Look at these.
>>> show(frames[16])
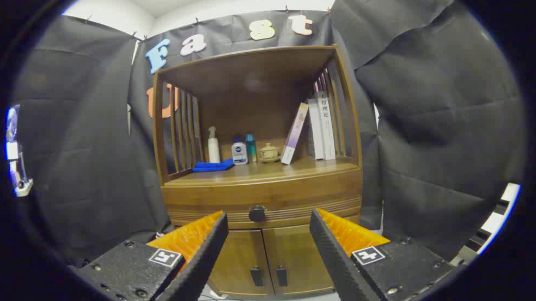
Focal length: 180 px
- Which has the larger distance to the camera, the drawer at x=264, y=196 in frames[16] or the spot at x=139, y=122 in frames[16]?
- The spot at x=139, y=122 in frames[16]
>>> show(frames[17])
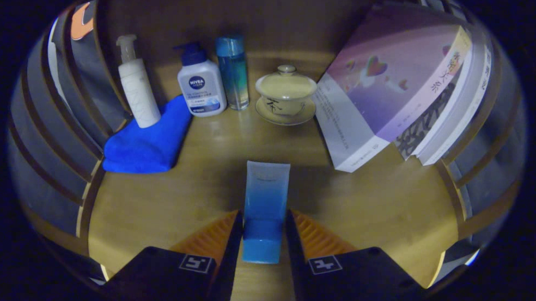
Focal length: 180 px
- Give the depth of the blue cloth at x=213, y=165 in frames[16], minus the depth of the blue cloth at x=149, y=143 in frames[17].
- 42.3 centimeters
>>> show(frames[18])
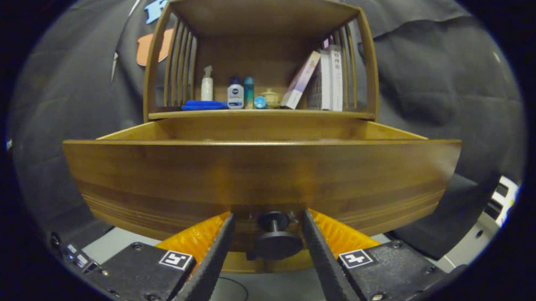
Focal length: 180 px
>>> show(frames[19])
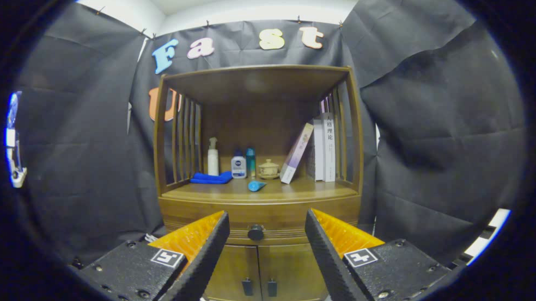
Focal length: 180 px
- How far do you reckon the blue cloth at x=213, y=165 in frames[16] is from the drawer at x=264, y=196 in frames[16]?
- 29.0 centimeters
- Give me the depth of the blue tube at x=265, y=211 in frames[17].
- 12.6 centimeters
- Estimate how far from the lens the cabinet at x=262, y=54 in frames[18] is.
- 60.2 centimeters
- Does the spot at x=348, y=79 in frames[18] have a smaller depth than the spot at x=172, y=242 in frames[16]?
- No
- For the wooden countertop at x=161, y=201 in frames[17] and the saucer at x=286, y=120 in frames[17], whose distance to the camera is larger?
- The saucer
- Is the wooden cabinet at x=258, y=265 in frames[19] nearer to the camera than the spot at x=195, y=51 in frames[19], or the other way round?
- The wooden cabinet at x=258, y=265 in frames[19]
